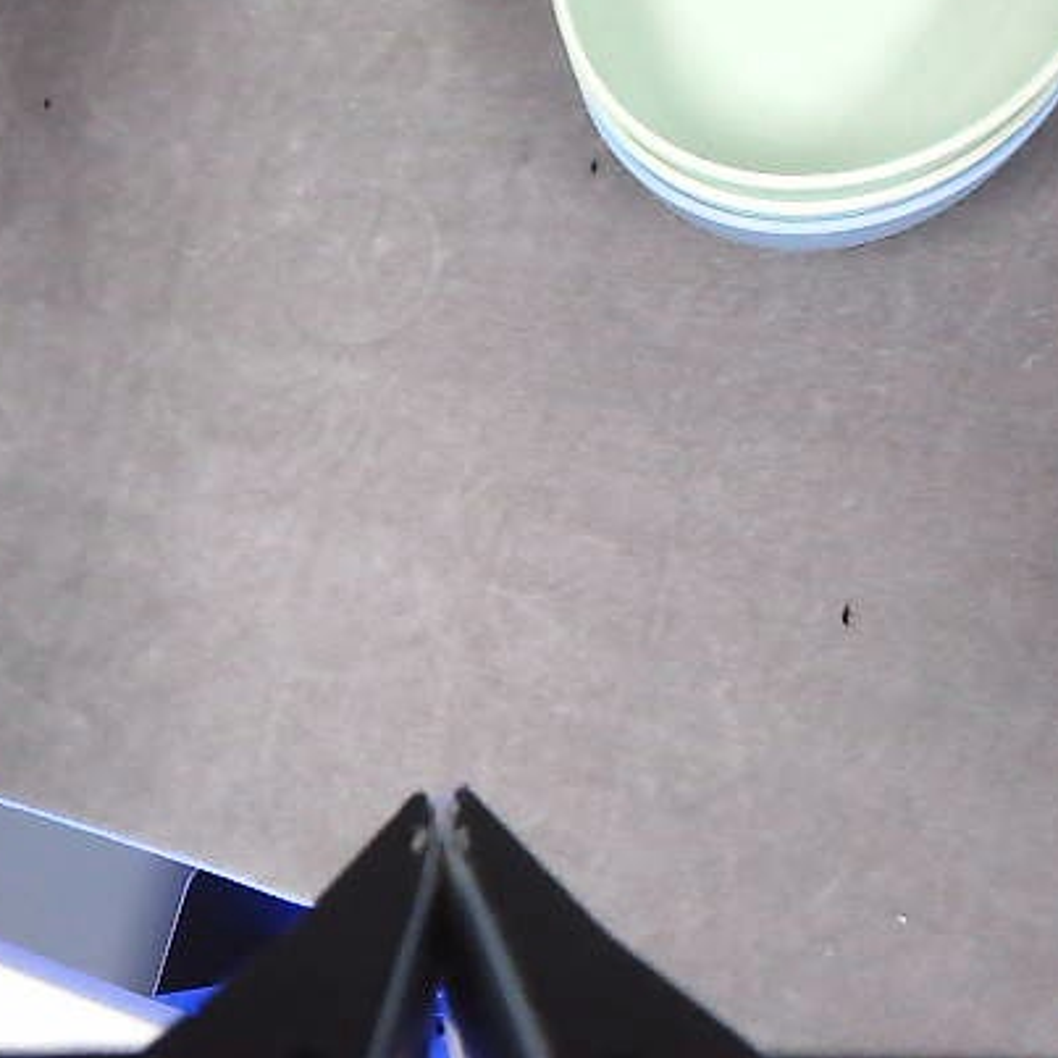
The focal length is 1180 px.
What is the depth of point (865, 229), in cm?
32.2
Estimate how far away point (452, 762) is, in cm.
37.4
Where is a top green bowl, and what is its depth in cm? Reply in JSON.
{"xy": [775, 80], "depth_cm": 37.0}
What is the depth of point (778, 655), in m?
0.350
